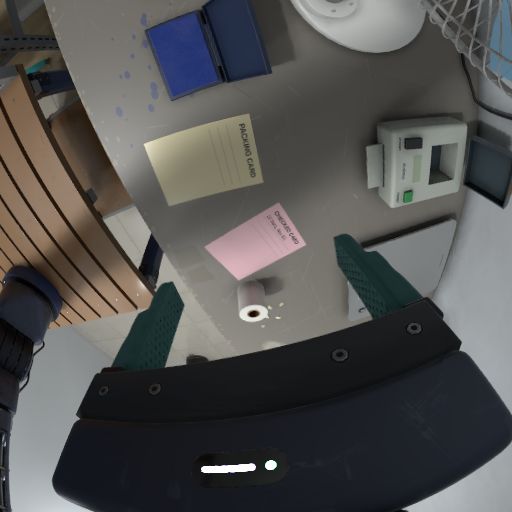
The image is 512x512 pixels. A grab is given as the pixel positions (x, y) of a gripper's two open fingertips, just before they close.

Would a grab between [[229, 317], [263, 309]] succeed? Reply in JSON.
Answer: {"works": false, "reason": "slips"}

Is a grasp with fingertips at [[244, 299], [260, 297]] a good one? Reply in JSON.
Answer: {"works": false, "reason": "too_narrow"}

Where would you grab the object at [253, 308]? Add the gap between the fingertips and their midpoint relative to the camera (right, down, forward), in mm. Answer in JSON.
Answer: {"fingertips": [[233, 303], [271, 298]], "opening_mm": 74, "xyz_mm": [-7, 89, 486]}

